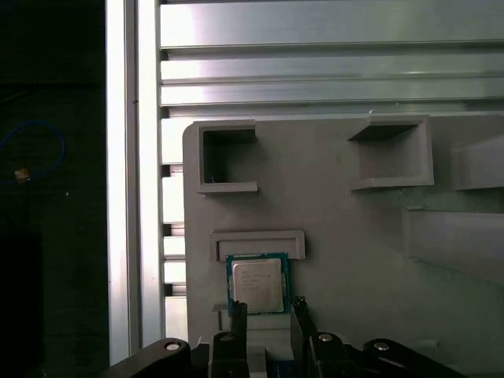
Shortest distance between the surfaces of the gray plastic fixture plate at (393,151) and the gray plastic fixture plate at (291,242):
4.0 cm
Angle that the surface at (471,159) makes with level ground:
89 deg
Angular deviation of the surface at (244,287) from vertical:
89 deg
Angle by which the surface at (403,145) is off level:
88 deg
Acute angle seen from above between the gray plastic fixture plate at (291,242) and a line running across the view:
1 deg
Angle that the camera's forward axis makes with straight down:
2 deg
